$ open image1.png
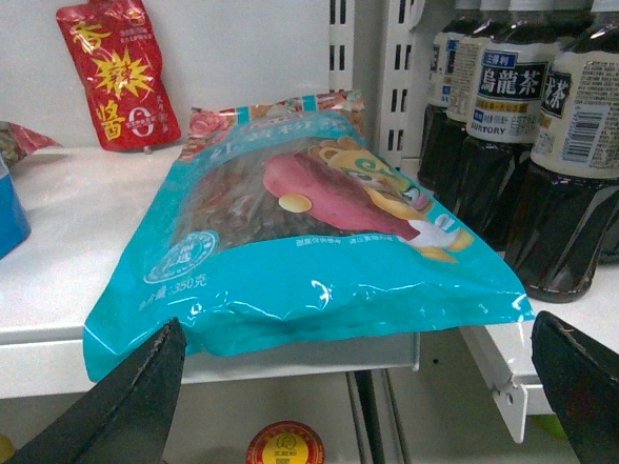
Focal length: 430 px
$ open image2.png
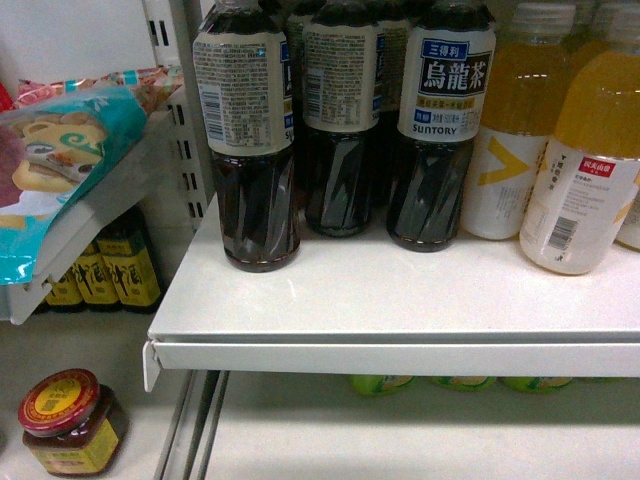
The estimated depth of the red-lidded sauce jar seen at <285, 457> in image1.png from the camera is 37.3 cm.
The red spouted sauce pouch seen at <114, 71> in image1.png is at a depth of 46.2 cm.
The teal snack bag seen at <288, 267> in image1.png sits 20.2 cm from the camera.
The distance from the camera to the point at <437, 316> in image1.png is 19.0 cm.
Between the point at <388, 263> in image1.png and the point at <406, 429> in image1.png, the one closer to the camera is the point at <388, 263> in image1.png.
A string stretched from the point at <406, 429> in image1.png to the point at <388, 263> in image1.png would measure 37.7 cm.
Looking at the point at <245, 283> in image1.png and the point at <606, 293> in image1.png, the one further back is the point at <606, 293> in image1.png.
